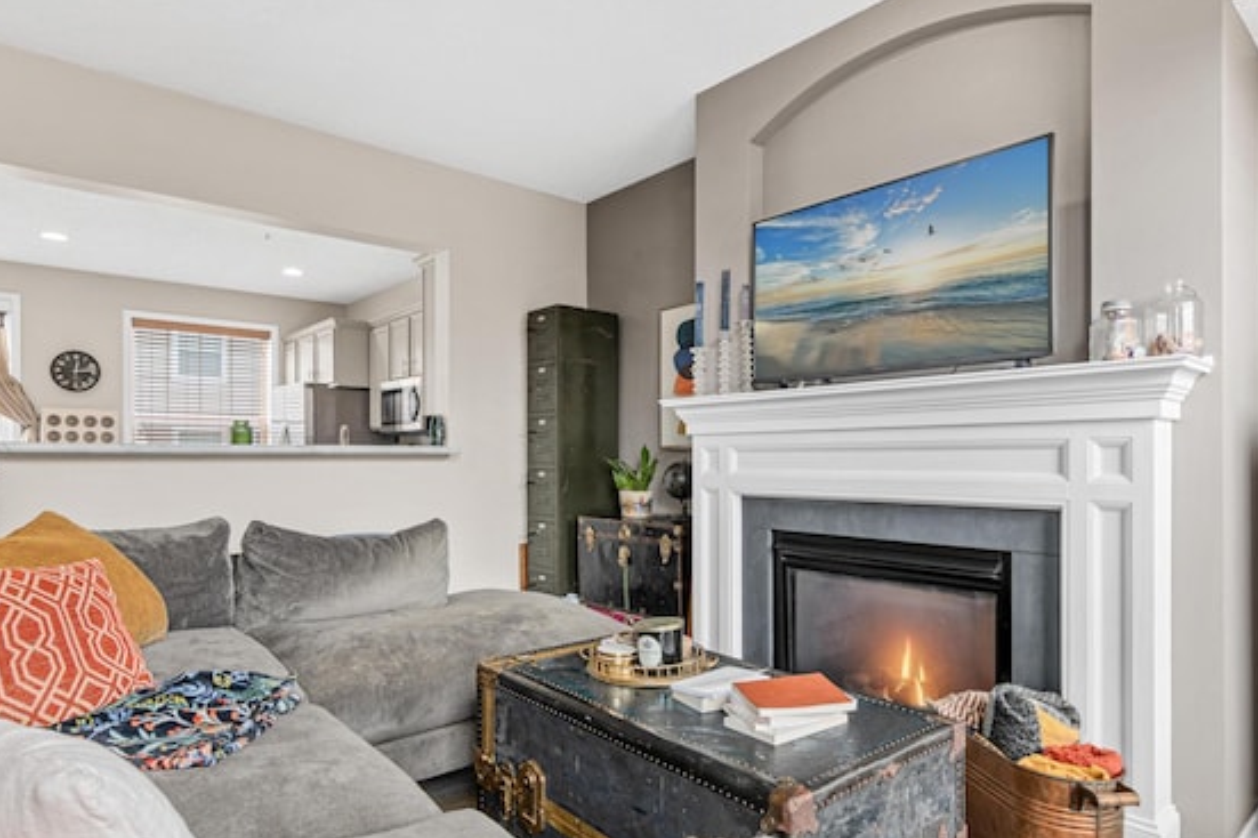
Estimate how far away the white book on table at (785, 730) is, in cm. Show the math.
Opposite edges: (722, 723), (846, 722)
Real span ≈ 23.8 cm
Span in the image = √((846 − 722)² + (723 − 722)²) = 124 px
Focal length ≈ 750 px
Depth = focal length × real span ÷ span in the image = 750 × 23.8 ÷ 124 = 144.0 cm
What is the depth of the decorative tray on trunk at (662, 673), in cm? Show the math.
Opposite edges: (580, 651), (718, 664)
Real span ≈ 33.0 cm
Span in the image = √((718 − 580)² + (664 − 651)²) = 139 px
Depth = focal length × real span ÷ span in the image = 750 × 33.0 ÷ 139 = 178.1 cm
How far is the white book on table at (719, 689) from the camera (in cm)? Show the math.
Opposite edges: (677, 701), (765, 672)
Real span ≈ 20.3 cm
Span in the image = √((765 − 677)² + (701 − 672)²) = 93 px
Depth = focal length × real span ÷ span in the image = 750 × 20.3 ÷ 93 = 163.7 cm
